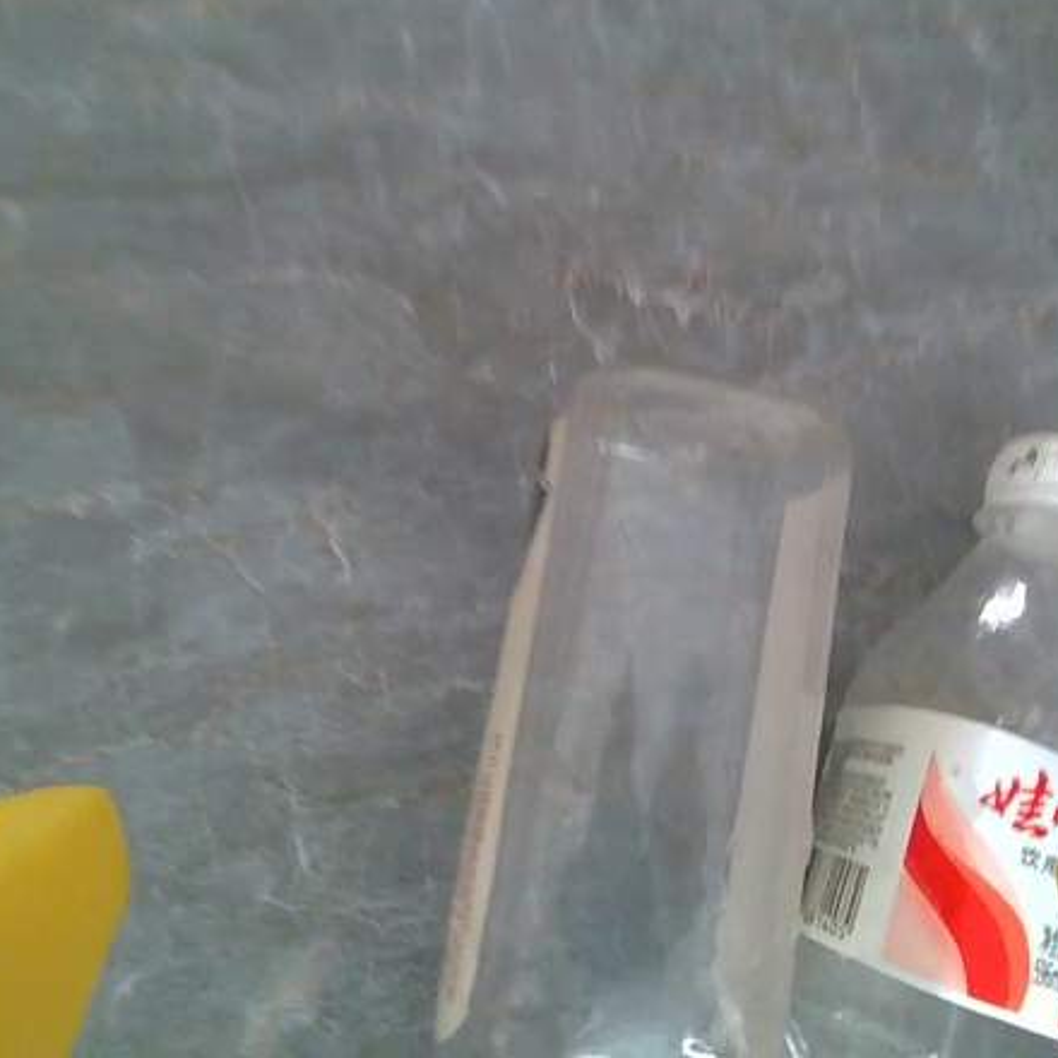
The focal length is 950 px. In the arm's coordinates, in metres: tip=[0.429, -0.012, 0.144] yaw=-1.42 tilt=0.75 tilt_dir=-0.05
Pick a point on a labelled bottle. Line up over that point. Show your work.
Labelled bottle: pixel (1015, 698)
Going straight down, the gripper lands at: (496, 792)
Error right in the image ≈ 0.100 m
Error up in the image ≈ 0.018 m
Image right, in the arm's axes = (cos(yaw), sin(yaw)) = (cos(-1.42), sin(-1.42)) = (0.150, -0.989)
Image up, in the arm's axes = (-sin(yaw), cos(yaw)) = (0.989, 0.150)
Move = error right × image right + error up × image up = 0.100 × (0.150, -0.989) + 0.018 × (0.989, 0.150) = (0.033, -0.096) m
Target = tip + move = (0.429, -0.012) + (0.033, -0.096) = (0.462, -0.108) m
Distance to move = √(0.033² + (-0.096)²) = 0.102 m
Lined up before the move (within 0.02 m)? 0.102 ≥ 0.02, so no
